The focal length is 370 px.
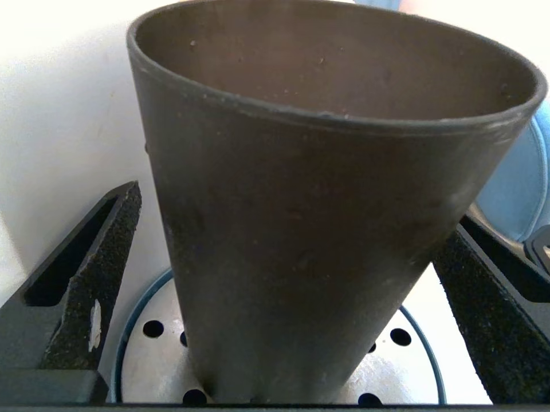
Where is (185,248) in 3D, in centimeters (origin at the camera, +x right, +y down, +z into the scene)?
(-1.9, 0.9, 7.7)

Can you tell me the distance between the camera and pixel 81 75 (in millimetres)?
92

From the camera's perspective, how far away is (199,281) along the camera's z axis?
82 millimetres

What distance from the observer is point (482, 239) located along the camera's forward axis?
128mm

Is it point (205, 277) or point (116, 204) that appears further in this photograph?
point (116, 204)

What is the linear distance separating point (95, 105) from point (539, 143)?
1.921ft

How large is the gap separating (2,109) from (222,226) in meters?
0.05

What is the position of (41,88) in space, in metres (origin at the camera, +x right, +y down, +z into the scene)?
(-0.052, -0.026, 0.079)

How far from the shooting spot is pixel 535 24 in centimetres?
92.6

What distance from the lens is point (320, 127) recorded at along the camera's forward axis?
0.164 ft

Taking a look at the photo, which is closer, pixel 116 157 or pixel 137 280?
pixel 116 157

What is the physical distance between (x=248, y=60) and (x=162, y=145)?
8.3 centimetres

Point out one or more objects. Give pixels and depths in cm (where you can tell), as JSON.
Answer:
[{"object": "round perforated drip tray", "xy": [141, 355], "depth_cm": 13.5}, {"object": "matte black cup", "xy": [313, 228]}]

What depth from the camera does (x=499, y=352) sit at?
105mm

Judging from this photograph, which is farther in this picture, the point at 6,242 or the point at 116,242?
the point at 116,242

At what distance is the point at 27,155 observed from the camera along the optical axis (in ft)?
0.26

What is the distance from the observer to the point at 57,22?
8.0cm

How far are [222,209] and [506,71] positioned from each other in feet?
0.26
